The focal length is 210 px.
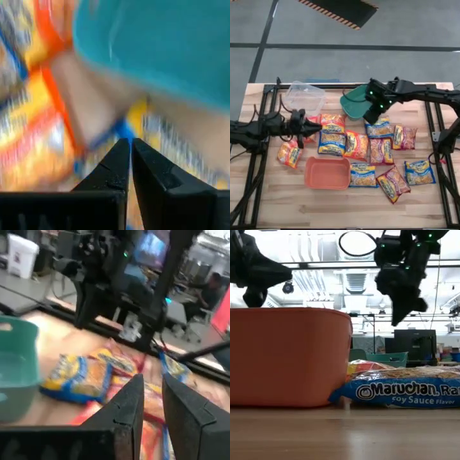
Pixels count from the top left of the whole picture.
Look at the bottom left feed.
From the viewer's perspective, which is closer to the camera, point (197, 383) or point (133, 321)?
point (197, 383)

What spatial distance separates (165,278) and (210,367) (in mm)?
372

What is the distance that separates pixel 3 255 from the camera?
12.894ft

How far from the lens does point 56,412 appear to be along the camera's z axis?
35.6cm

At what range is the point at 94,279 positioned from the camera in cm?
32.3

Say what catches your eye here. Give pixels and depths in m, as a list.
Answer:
- blue packet [80, 377]: 0.408 m

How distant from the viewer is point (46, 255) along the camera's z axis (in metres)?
3.927

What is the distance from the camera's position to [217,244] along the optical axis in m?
4.129

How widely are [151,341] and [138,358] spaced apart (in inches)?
6.16

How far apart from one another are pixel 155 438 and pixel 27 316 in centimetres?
50.1

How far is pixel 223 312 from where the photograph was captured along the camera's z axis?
4.502 meters

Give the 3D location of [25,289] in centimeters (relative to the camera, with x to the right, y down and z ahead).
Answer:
(-140.5, -87.9, 343.3)

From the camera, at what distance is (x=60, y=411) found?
1.179ft

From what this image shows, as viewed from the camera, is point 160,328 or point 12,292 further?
point 12,292

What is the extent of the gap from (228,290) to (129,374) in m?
4.780

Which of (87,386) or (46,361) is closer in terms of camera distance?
(87,386)

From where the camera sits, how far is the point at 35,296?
10.822 feet

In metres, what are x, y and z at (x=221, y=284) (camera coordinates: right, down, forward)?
(2.280, -1.296, 4.230)
